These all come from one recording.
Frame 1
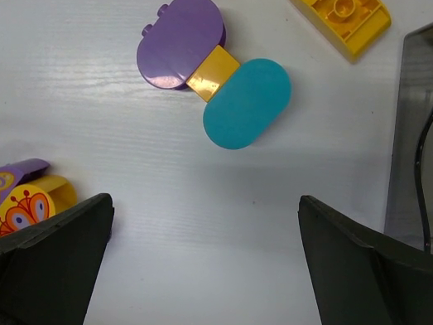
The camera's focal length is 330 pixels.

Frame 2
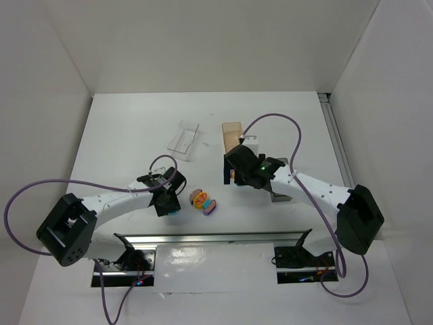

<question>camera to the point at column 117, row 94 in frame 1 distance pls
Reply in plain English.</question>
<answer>Around 24.1 cm.</answer>
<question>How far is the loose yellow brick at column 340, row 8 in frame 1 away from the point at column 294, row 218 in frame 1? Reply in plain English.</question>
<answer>roughly 14.8 cm</answer>
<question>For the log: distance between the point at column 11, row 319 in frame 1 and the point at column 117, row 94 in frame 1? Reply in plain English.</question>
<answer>~18.7 cm</answer>
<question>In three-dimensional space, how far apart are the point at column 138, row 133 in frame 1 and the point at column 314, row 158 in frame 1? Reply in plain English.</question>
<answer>Just about 13.2 cm.</answer>
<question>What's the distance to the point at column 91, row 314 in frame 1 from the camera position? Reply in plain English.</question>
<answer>Estimated at 28.3 cm.</answer>
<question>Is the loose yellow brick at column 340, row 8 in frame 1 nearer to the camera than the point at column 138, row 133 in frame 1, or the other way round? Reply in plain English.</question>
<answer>The loose yellow brick at column 340, row 8 in frame 1 is closer to the camera.</answer>
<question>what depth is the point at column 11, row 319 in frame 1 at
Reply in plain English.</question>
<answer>The depth is 7.9 cm.</answer>
